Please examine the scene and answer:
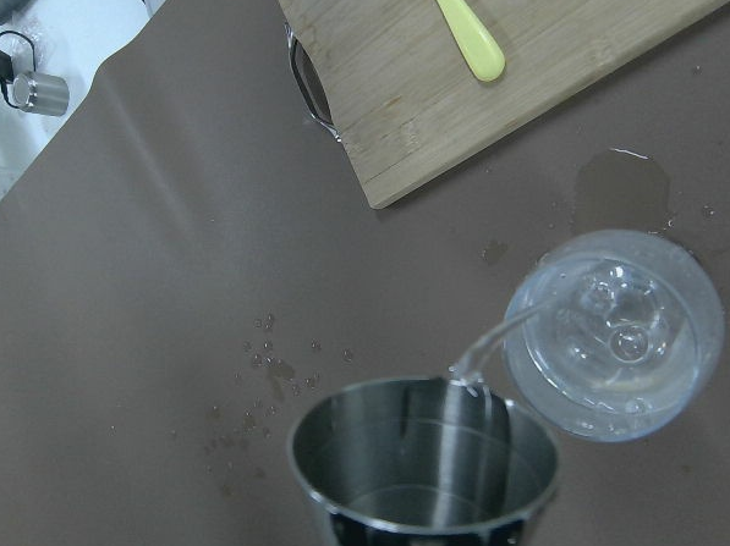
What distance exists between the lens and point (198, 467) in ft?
1.922

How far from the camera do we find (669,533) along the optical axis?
0.360m

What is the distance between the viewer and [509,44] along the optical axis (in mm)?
368

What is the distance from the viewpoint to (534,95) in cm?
36.4

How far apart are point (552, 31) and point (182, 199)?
370 millimetres

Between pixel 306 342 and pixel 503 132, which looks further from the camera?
pixel 306 342

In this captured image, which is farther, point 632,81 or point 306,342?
point 306,342

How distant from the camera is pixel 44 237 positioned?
2.277ft

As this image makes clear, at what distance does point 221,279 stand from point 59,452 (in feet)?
1.254

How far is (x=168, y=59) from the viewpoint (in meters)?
0.554

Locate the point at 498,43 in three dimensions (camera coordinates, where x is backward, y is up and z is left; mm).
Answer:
(-372, 150, -87)

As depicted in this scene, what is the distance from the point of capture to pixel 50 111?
2.661 ft

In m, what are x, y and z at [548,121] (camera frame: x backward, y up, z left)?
(-0.376, 0.100, -0.121)

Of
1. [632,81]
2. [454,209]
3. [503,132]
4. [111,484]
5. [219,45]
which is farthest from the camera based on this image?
[111,484]

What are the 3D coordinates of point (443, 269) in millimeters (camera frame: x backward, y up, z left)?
(-425, 3, -58)

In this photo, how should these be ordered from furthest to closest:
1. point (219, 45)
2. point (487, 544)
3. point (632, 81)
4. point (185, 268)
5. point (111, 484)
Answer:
point (111, 484)
point (185, 268)
point (219, 45)
point (632, 81)
point (487, 544)

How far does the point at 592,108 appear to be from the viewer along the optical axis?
36.2 cm

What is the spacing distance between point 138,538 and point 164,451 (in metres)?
0.127

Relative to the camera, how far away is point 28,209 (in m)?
0.706

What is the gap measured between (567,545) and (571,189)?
245 mm

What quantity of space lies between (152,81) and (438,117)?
32.6 centimetres

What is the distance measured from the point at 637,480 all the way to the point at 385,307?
210 mm
